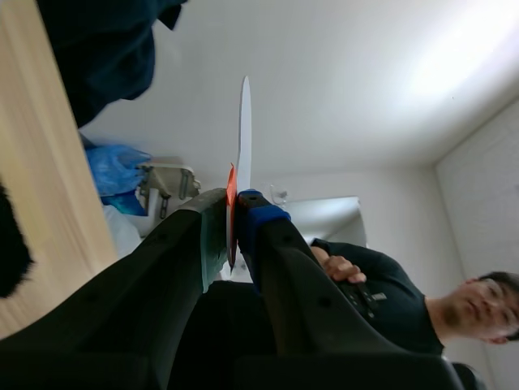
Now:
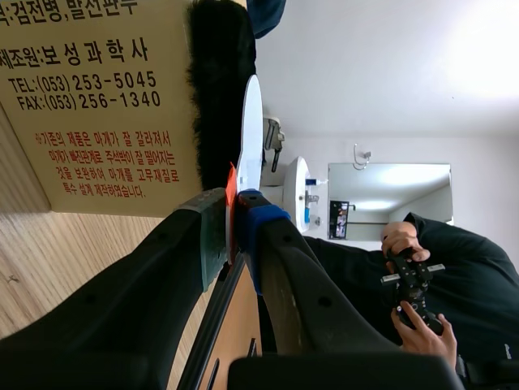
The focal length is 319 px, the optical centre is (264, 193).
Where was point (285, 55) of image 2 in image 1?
[188, 107]
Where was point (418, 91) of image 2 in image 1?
[318, 133]
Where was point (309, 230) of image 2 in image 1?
[236, 275]
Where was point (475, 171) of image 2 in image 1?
[380, 200]
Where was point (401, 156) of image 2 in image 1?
[314, 193]
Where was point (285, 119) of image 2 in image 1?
[196, 167]
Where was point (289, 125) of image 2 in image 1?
[202, 173]
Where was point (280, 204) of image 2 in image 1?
hidden
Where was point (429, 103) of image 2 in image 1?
[330, 143]
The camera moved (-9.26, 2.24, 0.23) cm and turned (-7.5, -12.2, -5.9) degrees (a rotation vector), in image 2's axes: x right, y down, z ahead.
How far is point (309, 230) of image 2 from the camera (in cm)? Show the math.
Same point in image 1: (236, 275)
Lens distortion: small
With the camera's turn undone = (236, 275) rotated by (7.5, 12.2, 5.9) degrees = (298, 232)
Disparity in x = 298 − 309 = -11 px
Pixels from centre = 298 − 264 = 34 px
Depth = (focal length × move right − pixels from centre × move ahead) ÷ disparity = (319 × (-9.26) − 34 × 0.23) ÷ (-11) = (-2953.94 − 7.82) ÷ (-11) = -2961.76 ÷ (-11) = 269.3 cm
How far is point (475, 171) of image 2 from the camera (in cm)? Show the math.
Same point in image 1: (380, 200)
Lens distortion: small
With the camera's turn undone = (380, 200) rotated by (7.5, 12.2, 5.9) degrees = (466, 174)
Disparity in x = 466 − 475 = -9 px, too small to triangulate
Estimated depth ≈ 233.6 cm
